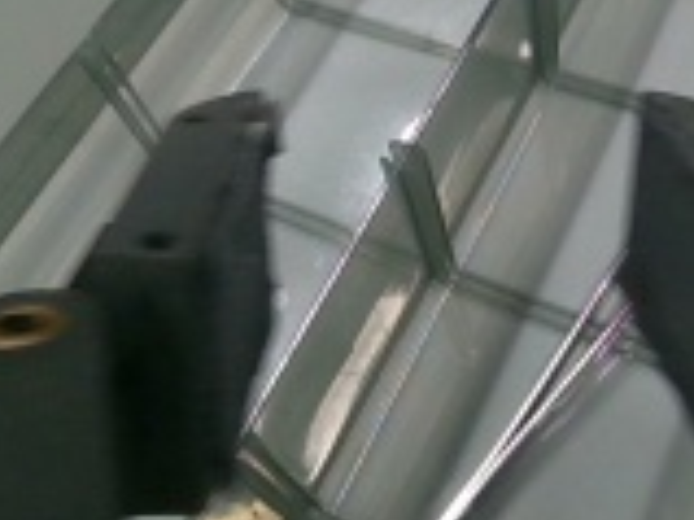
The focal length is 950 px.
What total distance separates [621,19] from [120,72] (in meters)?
0.102

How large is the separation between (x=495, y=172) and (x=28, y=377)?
12.5cm

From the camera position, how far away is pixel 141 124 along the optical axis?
0.188m

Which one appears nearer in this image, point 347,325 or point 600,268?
point 347,325

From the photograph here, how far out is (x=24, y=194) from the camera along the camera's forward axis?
0.554ft

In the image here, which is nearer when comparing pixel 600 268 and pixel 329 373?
pixel 329 373

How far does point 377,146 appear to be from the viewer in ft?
0.633

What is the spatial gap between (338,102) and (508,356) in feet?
0.222

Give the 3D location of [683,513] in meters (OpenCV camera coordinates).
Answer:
(0.052, 0.039, 0.148)

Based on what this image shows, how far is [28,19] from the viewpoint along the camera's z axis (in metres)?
0.233

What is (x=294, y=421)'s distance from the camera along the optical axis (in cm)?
14.3

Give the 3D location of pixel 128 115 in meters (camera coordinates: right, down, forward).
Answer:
(-0.042, -0.028, 0.184)

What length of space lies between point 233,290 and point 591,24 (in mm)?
134

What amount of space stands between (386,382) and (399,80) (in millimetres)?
67

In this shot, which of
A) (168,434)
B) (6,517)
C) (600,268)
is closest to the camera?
(6,517)

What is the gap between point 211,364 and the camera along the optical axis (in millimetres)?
82

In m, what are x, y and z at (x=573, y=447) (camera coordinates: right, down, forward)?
(0.037, 0.030, 0.156)

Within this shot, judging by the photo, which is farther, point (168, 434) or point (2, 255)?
point (2, 255)

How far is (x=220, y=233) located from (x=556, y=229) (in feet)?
0.342

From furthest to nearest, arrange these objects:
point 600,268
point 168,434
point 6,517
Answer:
point 600,268, point 168,434, point 6,517

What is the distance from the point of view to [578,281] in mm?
169

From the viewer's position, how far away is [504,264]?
17.3cm

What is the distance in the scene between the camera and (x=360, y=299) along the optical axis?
14.7 centimetres
